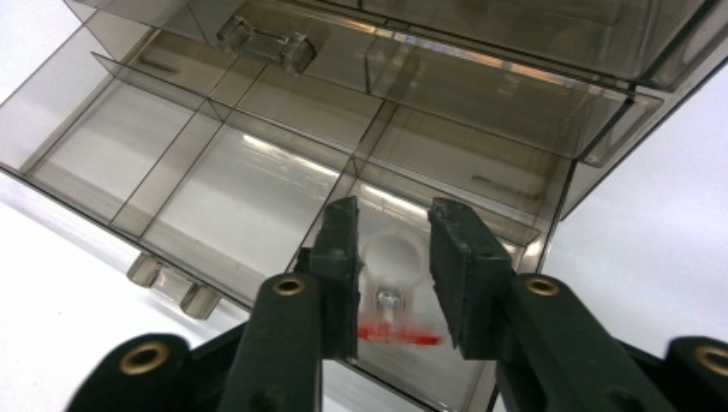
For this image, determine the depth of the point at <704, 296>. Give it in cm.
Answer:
13.1 centimetres or so.
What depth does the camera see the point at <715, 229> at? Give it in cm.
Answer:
14.1 centimetres, roughly.
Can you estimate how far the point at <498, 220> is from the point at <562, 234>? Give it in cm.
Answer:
Roughly 2.5 centimetres.
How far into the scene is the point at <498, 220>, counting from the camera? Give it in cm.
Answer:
I'd say 14.6 centimetres.
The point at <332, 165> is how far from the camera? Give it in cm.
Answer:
Its depth is about 16.3 centimetres.
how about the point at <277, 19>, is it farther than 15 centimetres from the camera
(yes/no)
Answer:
No.
